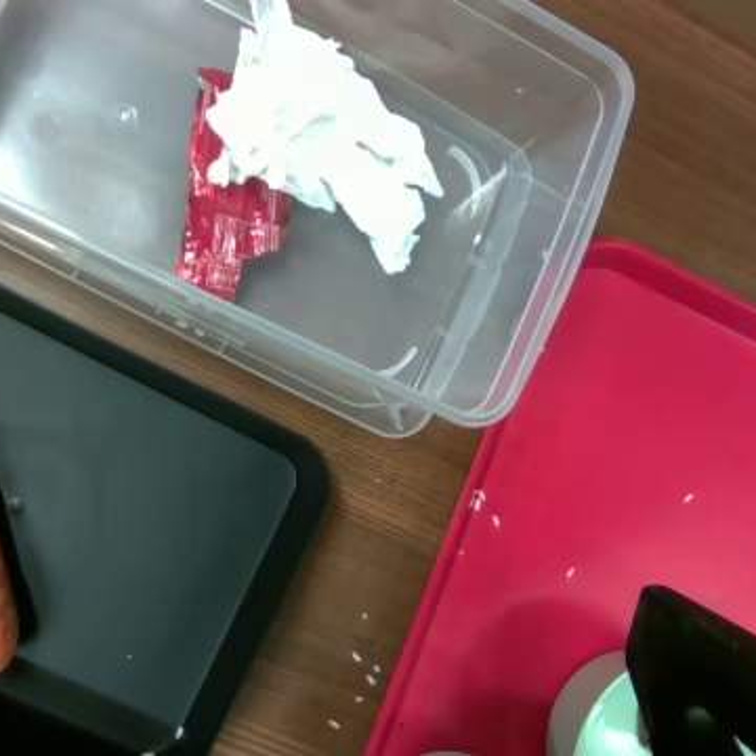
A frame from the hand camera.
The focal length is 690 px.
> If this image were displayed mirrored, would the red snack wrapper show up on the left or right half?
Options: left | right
right
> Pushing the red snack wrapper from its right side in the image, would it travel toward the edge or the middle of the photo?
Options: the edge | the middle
the edge
